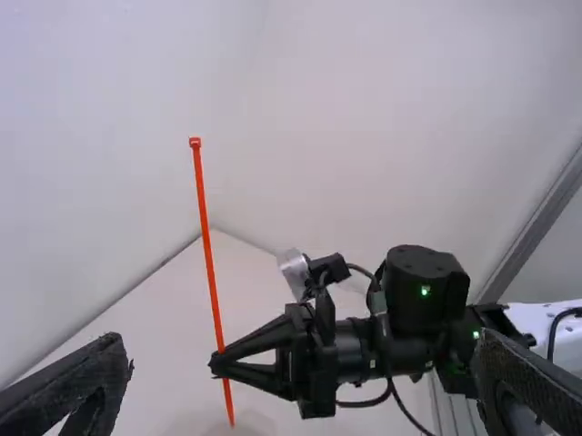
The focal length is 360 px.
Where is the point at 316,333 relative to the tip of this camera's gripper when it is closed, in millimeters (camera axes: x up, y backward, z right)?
(-64, -216, 15)

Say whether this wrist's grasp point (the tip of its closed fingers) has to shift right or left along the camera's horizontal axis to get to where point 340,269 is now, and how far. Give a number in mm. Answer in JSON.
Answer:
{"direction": "right", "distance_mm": 36}

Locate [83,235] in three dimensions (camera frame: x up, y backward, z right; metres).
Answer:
(-0.023, -0.557, -0.341)

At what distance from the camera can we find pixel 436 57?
31.87 inches

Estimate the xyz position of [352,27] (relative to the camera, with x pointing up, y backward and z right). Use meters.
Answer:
(0.456, -0.829, 0.126)

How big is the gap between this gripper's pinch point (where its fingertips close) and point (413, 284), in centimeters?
22.6

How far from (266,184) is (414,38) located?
51.9 centimetres

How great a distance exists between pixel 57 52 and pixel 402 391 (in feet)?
2.689

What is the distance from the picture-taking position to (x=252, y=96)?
3.082 ft

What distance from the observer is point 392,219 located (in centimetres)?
96.4

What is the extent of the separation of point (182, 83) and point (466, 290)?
0.600 m

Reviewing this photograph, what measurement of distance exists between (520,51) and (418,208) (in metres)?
0.413

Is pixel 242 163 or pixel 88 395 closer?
pixel 88 395

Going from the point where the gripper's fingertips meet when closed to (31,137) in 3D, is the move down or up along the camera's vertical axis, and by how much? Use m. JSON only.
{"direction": "up", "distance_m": 0.131}

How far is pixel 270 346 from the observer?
0.310m

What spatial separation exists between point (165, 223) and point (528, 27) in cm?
90.1

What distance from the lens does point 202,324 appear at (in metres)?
0.722

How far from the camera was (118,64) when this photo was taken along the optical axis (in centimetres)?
49.6

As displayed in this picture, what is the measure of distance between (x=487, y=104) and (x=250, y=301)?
0.720 metres

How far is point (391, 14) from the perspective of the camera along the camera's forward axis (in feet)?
2.628

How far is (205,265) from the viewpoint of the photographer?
901 mm

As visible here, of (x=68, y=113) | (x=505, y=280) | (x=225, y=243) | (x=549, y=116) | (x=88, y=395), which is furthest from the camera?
(x=225, y=243)

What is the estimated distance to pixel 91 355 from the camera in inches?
3.08

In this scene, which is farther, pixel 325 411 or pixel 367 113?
pixel 367 113

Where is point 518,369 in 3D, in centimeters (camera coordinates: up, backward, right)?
(-3.2, -7.5, 4.7)

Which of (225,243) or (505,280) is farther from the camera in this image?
(225,243)

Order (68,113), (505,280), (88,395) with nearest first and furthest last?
(88,395) → (68,113) → (505,280)
